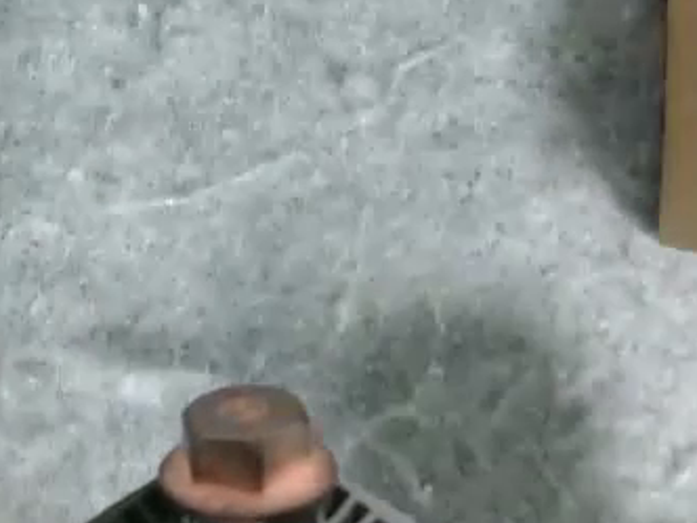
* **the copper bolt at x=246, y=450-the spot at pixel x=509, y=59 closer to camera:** copper bolt at x=246, y=450
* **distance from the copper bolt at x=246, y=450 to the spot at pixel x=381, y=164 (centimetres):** 12.9
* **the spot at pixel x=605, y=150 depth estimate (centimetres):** 23.4
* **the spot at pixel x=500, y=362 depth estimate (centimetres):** 23.4
